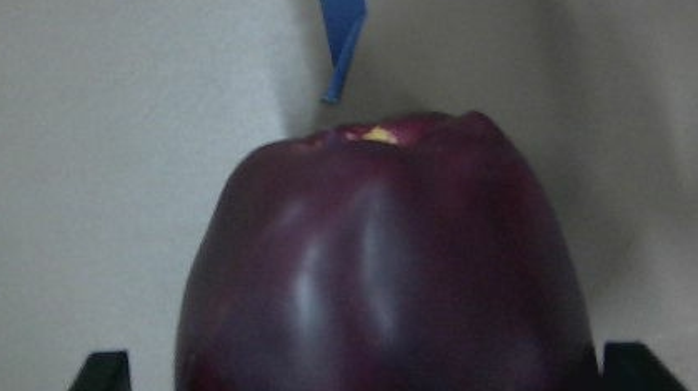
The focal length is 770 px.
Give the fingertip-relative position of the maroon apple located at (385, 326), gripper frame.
1 millimeter to the right, then 23 millimeters up, then 34 millimeters back
